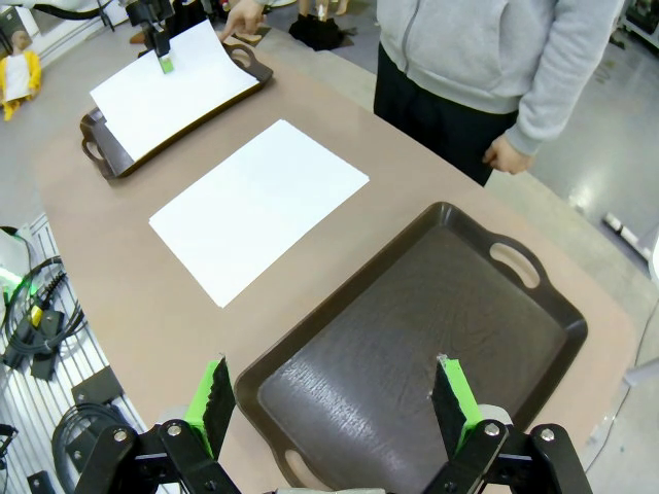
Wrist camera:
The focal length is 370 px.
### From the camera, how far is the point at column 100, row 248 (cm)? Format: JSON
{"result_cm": 54.1}

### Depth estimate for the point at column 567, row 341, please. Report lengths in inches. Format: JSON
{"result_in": 16.6}

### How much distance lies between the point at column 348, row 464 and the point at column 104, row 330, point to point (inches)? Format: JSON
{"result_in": 15.3}

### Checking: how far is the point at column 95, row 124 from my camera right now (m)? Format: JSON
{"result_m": 0.690}

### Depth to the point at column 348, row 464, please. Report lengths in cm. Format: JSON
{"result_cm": 37.9}

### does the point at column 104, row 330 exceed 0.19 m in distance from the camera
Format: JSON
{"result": true}

